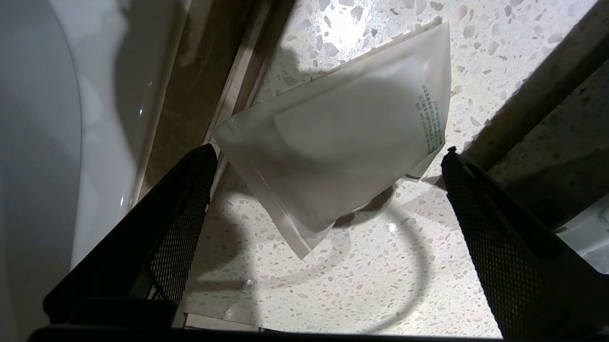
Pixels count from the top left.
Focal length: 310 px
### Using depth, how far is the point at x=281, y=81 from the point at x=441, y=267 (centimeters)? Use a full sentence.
A straight line from the point at x=281, y=81 to the point at x=441, y=267 would be 15.4cm long.

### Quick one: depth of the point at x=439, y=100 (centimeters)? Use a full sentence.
Along the camera's viewing axis, the point at x=439, y=100 is 12.5cm out.

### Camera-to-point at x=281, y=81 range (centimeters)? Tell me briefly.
The point at x=281, y=81 sits 11.9cm from the camera.

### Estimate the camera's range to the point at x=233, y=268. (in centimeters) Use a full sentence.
The distance between the lens and the point at x=233, y=268 is 17.7cm.

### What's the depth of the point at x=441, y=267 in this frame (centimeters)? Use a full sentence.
The z-distance from the camera to the point at x=441, y=267 is 19.4cm.

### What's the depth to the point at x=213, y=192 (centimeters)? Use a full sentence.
Looking through the camera, the point at x=213, y=192 is about 14.7cm away.

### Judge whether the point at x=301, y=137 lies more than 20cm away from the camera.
no

